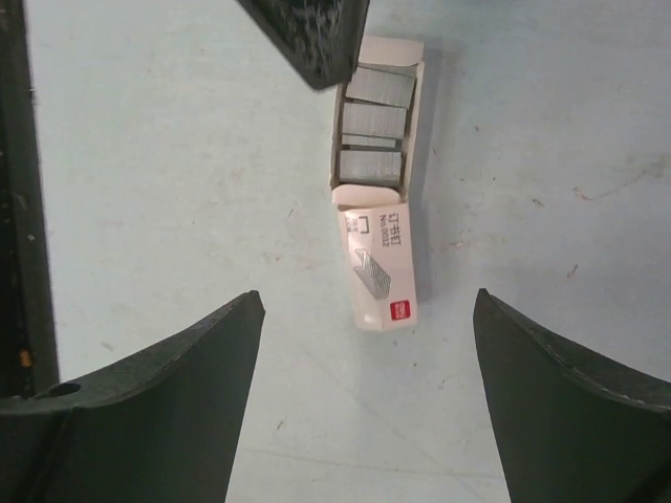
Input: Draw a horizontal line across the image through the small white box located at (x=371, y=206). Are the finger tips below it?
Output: Yes.
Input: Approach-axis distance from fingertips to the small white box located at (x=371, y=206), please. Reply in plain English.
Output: Around 4.7 centimeters to go.
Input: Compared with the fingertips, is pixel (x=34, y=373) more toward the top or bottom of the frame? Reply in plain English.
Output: Pixel (x=34, y=373) is closer to the bottom edge than the fingertips.
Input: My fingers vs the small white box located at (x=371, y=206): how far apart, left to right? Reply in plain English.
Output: Just about 0.2 centimeters to the right.
